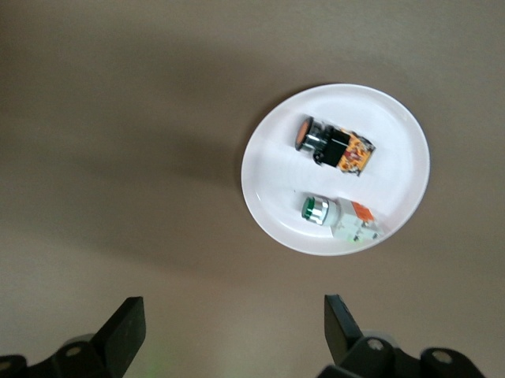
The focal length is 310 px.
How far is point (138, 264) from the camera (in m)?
0.39
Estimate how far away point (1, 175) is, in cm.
34.8
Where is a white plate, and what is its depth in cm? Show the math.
Pixel: (279, 173)
Edge pixels: (241, 169), (428, 169)
Size in pixels = 428 - 241 = 187 px
Physical size ≈ 18.6 cm
Distance from the camera = focal length · physical size / size in pixels = 310 · 18.6 / 187 = 30.8 cm
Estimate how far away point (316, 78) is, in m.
0.28
